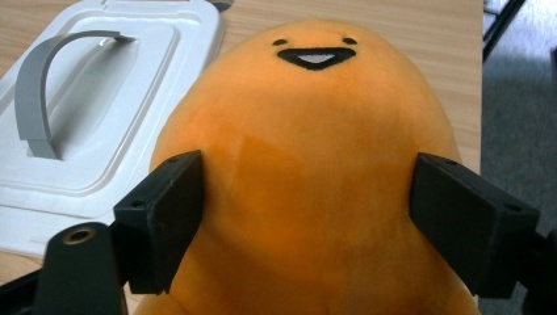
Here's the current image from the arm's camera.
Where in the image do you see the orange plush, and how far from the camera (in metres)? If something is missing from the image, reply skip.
<309, 171>, 0.09 m
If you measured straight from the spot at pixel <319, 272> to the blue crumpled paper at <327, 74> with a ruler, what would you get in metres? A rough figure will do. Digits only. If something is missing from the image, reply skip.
skip
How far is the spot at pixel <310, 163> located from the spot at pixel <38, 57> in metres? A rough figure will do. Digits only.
0.21
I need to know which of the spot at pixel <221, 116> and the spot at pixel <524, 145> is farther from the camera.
spot at pixel <524, 145>
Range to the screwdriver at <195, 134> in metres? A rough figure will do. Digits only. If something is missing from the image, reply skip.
skip
